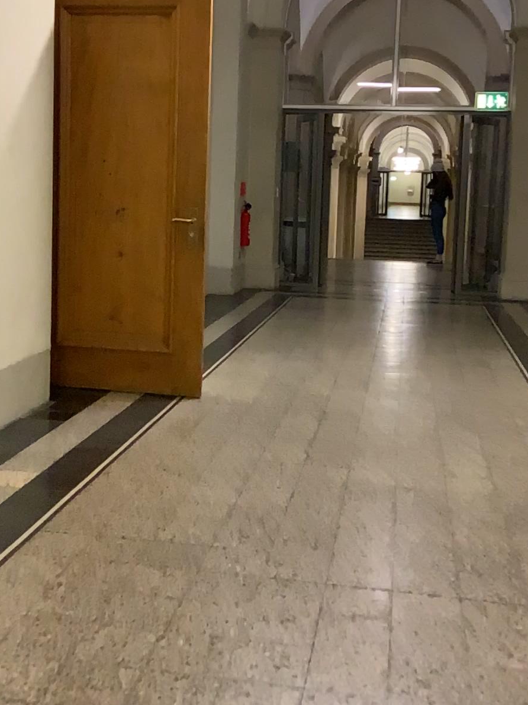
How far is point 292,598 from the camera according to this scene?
2821 mm

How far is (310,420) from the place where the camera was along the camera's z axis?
484 centimetres

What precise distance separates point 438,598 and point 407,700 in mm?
581

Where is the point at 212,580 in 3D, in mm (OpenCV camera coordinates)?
(-156, 684, 2922)

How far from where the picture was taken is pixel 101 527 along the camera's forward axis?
3.31 meters

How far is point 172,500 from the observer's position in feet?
11.8

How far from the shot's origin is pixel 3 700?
224cm

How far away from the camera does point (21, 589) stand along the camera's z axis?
2798mm

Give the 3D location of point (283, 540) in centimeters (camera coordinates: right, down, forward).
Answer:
(7, 63, 326)

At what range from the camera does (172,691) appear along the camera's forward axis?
7.57ft

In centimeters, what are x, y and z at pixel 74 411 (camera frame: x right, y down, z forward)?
(-95, 30, 479)

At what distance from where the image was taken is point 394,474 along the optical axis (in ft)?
13.2

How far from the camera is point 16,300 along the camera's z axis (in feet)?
15.3
